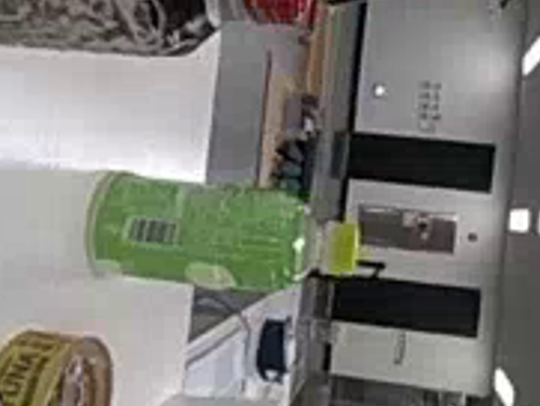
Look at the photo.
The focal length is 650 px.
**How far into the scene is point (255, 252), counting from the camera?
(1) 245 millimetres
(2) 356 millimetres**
2

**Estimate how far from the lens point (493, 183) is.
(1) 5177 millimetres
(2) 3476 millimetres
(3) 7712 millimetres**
3

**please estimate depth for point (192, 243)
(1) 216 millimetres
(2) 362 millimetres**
2

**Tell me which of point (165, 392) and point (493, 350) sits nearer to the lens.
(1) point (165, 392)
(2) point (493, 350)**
1

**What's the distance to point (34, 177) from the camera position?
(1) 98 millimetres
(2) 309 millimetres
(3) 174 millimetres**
2

